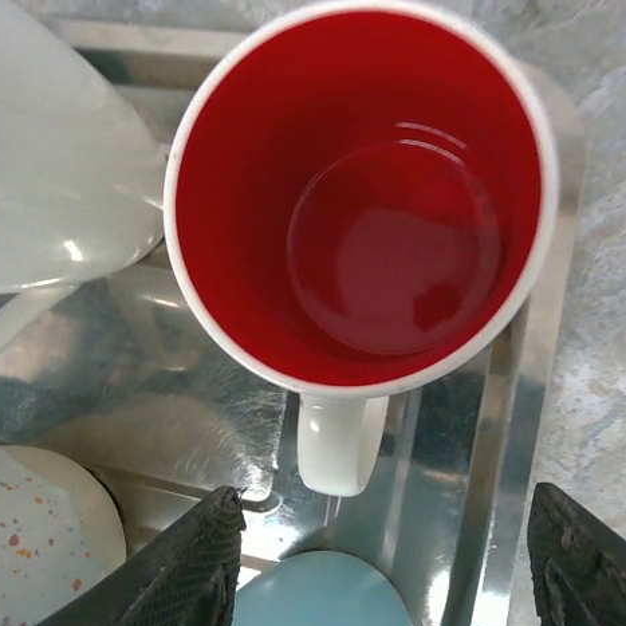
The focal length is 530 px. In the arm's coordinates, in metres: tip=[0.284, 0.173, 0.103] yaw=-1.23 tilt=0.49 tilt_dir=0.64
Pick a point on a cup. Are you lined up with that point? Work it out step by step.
Cup: at (362, 186)
Where the gripper would land: (427, 423)
Gap right in the image ~ -0.020 m
Gap up in the image ~ 0.082 m
Image right, in the arm's axes = (cos(yaw), sin(yaw)) = (cos(-1.23), sin(-1.23)) = (0.334, -0.942)
Image up, in the arm's axes = (-sin(yaw), cos(yaw)) = (0.942, 0.334)
Move = gap right * image right + gap up * image up = -0.020 * (0.334, -0.942) + 0.082 * (0.942, 0.334) = (0.071, 0.046) m
Target = tip + move = (0.284, 0.173) + (0.071, 0.046) = (0.355, 0.219) m
Length of the move = sqrt(0.071**2 + 0.046**2) = 0.085 m
Lined up (within 0.02 m)? 0.085 >= 0.02, so no
